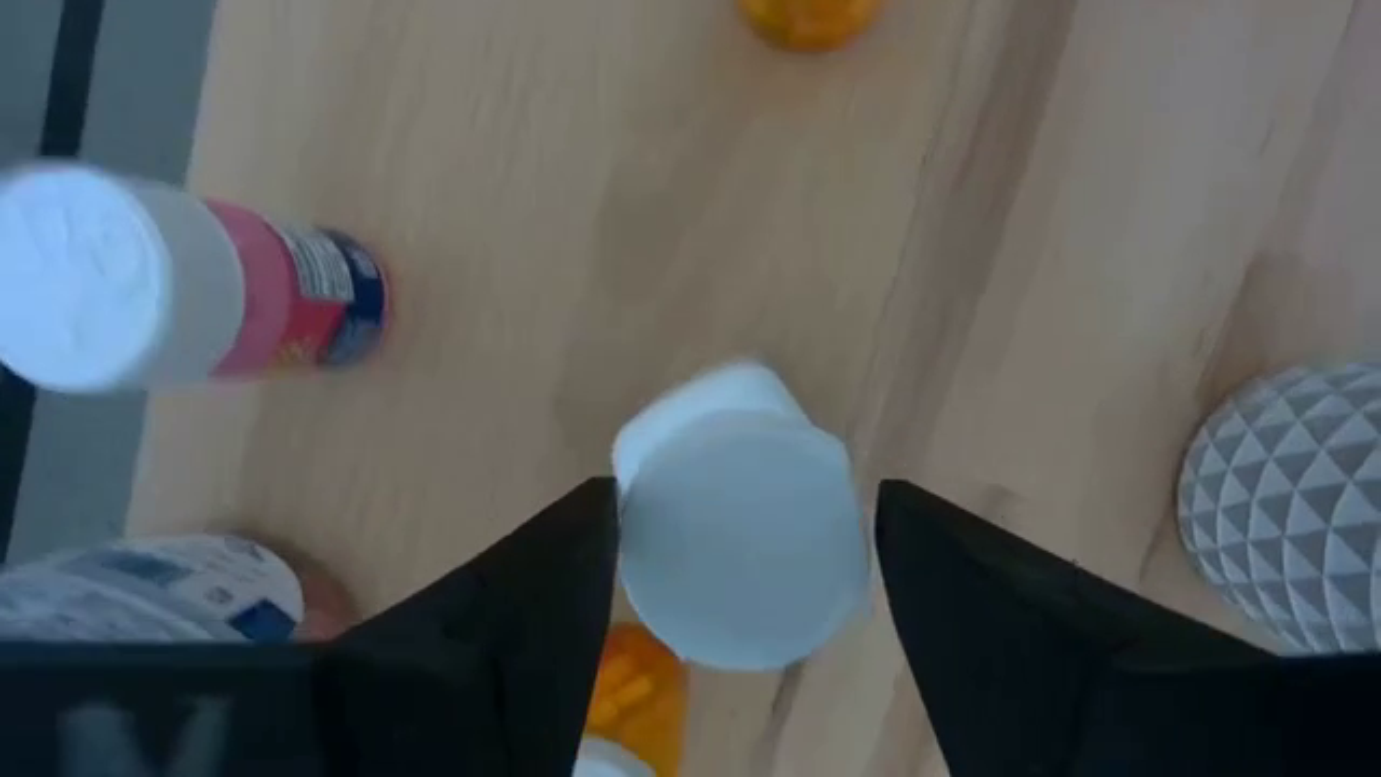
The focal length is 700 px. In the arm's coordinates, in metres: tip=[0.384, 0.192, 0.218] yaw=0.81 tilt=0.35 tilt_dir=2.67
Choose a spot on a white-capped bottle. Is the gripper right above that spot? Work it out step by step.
White-capped bottle: at (741, 538)
Where the gripper would land: (759, 517)
Offset right in the picture ≈ -0.002 m
Offset up in the picture ≈ -0.002 m
Picture right, in the arm's axes = (cos(yaw), sin(yaw)) = (cos(0.81), sin(0.81)) = (0.689, 0.724)
Picture up, in the arm's axes = (-sin(yaw), cos(yaw)) = (-0.724, 0.689)
Move = offset right × picture right + offset up × picture up = -0.002 × (0.689, 0.724) + (-0.002) × (-0.724, 0.689) = (0.000, -0.003) m
Goal = tip + move = (0.384, 0.192) + (0.000, -0.003) = (0.384, 0.189) m
Length of the move = √(0.000² + (-0.003)²) = 0.003 m
Lined up (within 0.02 m)? 0.003 < 0.02, so yes
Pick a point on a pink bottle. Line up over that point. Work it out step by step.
Pink bottle: at (216, 292)
Where the gripper would land: (759, 517)
Offset right in the picture ≈ -0.097 m
Offset up in the picture ≈ 0.038 m
Picture right, in the arm's axes = (cos(yaw), sin(yaw)) = (cos(0.81), sin(0.81)) = (0.689, 0.724)
Picture up, in the arm's axes = (-sin(yaw), cos(yaw)) = (-0.724, 0.689)
Move = offset right × picture right + offset up × picture up = -0.097 × (0.689, 0.724) + 0.038 × (-0.724, 0.689) = (-0.094, -0.044) m
Goal = tip + move = (0.384, 0.192) + (-0.094, -0.044) = (0.290, 0.148) m
Length of the move = √((-0.094)² + (-0.044)²) = 0.104 m
Already lined up (within 0.02 m)? 0.104 ≥ 0.02, so no
